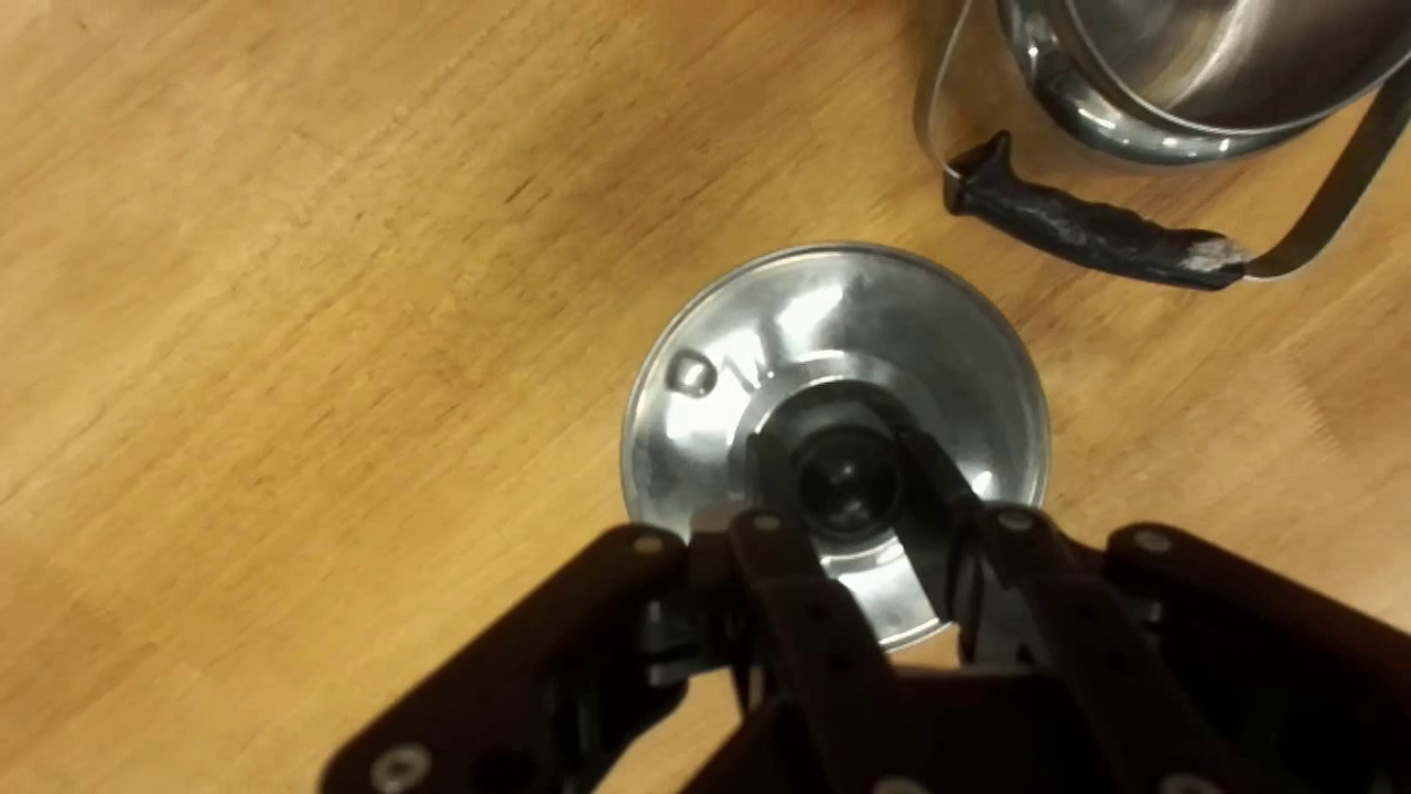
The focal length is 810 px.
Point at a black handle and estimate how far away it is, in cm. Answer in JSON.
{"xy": [1099, 235], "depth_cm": 19.3}
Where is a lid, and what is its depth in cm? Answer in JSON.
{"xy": [840, 312], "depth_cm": 17.5}
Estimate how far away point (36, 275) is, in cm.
23.9
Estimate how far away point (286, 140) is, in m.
0.23
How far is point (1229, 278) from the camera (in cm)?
19.8
